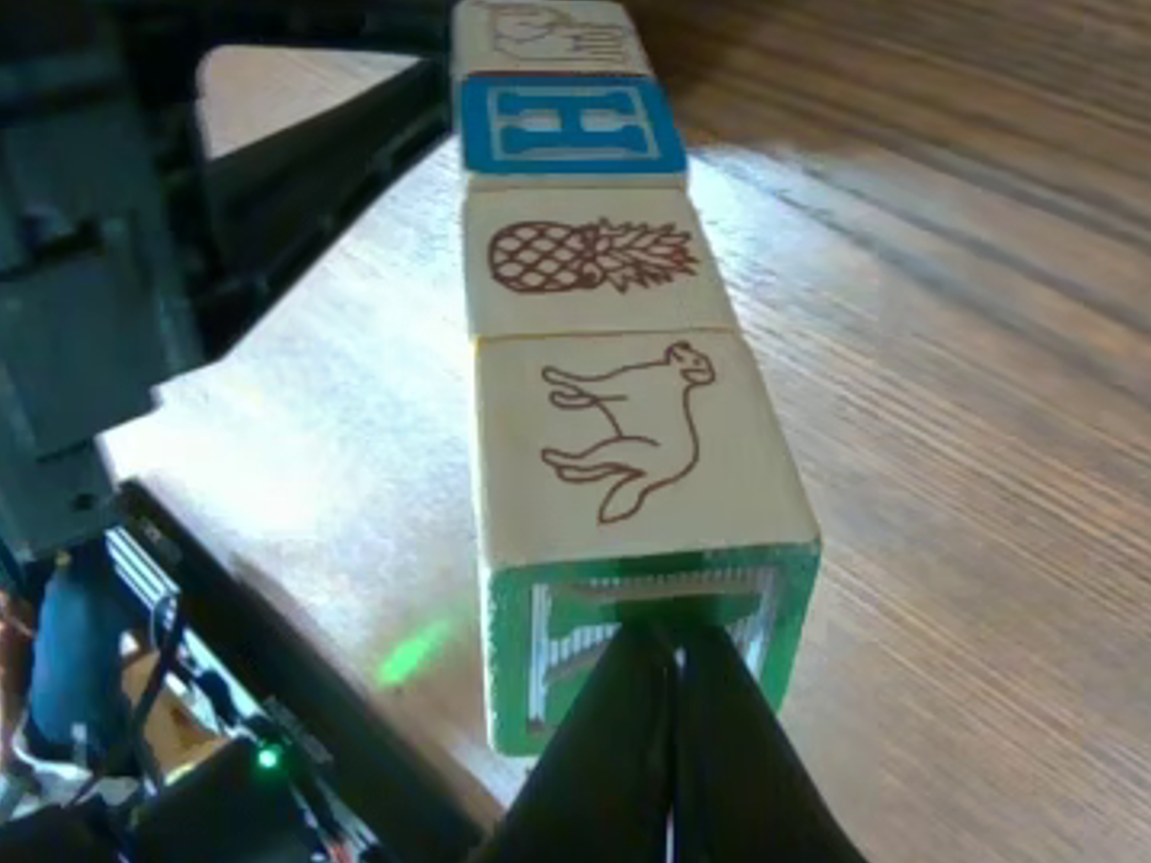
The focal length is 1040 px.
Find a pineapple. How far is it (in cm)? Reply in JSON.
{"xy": [549, 258], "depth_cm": 12.1}
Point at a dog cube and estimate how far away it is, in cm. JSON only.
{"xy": [649, 521], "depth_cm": 9.3}
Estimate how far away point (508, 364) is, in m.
0.11
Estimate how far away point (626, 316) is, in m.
0.11
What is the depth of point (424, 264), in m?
0.27
